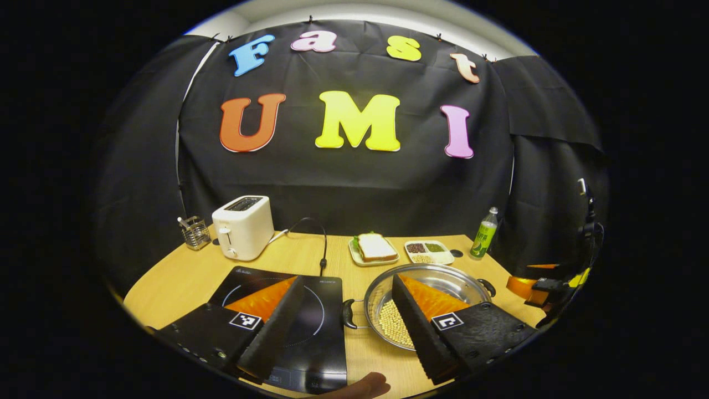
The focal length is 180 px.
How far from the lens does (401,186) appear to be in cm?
71.5

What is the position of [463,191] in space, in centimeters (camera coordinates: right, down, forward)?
(51.7, -5.7, 71.1)

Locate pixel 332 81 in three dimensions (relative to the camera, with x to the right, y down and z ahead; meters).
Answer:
(-0.087, -0.579, 0.583)

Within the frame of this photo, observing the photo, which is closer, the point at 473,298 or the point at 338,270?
the point at 473,298

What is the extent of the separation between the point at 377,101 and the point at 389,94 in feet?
0.240

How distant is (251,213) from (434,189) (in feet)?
2.297

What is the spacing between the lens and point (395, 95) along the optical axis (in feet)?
2.031

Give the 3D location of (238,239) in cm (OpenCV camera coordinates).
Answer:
(-30.4, 11.1, 38.9)

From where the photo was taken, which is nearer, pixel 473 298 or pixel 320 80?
pixel 473 298

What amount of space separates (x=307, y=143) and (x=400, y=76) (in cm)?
55.5

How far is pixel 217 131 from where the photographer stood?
0.548m

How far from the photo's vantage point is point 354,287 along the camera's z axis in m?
0.382

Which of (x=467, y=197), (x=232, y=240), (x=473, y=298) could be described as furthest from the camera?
(x=467, y=197)

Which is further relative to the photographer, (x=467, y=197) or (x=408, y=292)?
(x=467, y=197)

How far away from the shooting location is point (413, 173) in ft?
2.299

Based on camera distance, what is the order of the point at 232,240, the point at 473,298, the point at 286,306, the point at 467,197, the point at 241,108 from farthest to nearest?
the point at 467,197, the point at 241,108, the point at 232,240, the point at 473,298, the point at 286,306

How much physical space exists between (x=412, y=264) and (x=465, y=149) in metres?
0.644

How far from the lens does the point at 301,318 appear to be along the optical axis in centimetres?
23.6

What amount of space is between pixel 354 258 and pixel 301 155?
47.8 centimetres

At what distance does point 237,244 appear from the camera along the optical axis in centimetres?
39.2

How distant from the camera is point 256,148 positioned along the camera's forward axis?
2.013ft

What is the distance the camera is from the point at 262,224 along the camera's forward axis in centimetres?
50.1

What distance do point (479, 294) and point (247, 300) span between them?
15.11 inches
